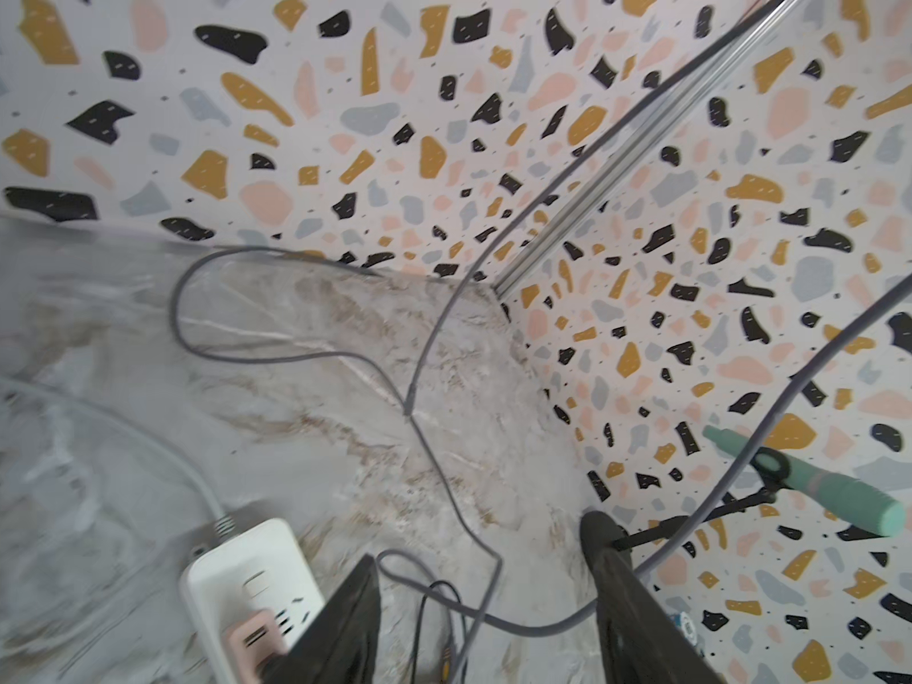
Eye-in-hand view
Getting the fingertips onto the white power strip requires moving 7.1 in left, 7.2 in down and 5.0 in forward.
